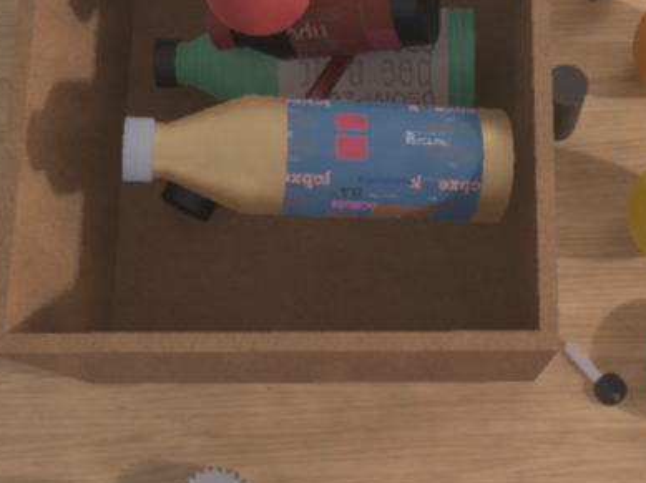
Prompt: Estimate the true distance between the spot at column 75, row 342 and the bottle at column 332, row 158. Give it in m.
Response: 0.143

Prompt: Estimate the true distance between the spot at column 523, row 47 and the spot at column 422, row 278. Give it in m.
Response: 0.160

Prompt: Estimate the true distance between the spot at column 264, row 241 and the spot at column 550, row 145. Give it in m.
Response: 0.232

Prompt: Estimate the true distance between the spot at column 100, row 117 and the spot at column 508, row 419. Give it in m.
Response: 0.296

